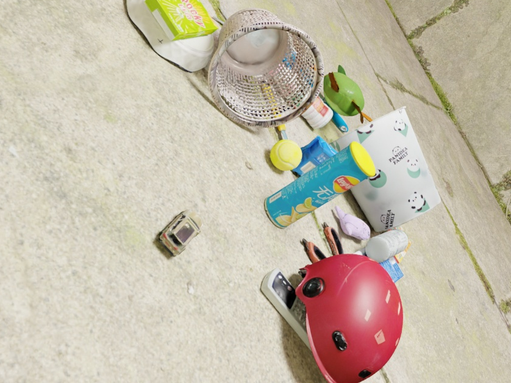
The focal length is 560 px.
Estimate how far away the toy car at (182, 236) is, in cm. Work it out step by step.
Edges: (197, 214), (164, 247)
Actual size across the line of sight: about 6.7 cm
Size in pixels = sqrt((197 - 164)^2 + (247 - 214)^2) = 47 px
Depth = focal length * actual size / size in pixels = 560 * 6.7 / 47 = 79.8 cm
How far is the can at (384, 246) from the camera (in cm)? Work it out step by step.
Edges: (365, 255), (406, 234)
Actual size across the line of sight: about 10.5 cm
Size in pixels = sqrt((406 - 365)^2 + (255 - 234)^2) = 46 px
Depth = focal length * actual size / size in pixels = 560 * 10.5 / 46 = 127.8 cm
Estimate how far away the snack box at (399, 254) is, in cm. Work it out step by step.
Edges: (393, 229), (399, 263)
Actual size across the line of sight: about 8.9 cm
Size in pixels = sqrt((399 - 393)^2 + (263 - 229)^2) = 35 px
Depth = focal length * actual size / size in pixels = 560 * 8.9 / 35 = 142.4 cm
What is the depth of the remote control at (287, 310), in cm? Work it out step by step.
Edges: (260, 284), (309, 345)
Actual size across the line of sight: about 13.1 cm
Size in pixels = sqrt((309 - 260)^2 + (345 - 284)^2) = 78 px
Depth = focal length * actual size / size in pixels = 560 * 13.1 / 78 = 94.1 cm
